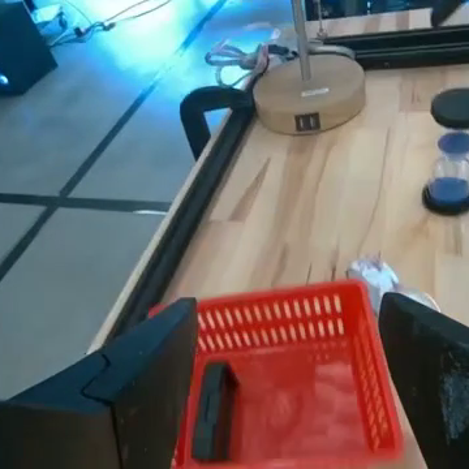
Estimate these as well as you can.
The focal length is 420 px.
1. Would a small leftward shift of the gripper, as seen by the wrist camera, take it away from or toward the blue hourglass at (x=455, y=149)?
Away from.
2. Scanning the photo from its right edge to its left, does the centre come before or after the blue hourglass at (x=455, y=149)?
After.
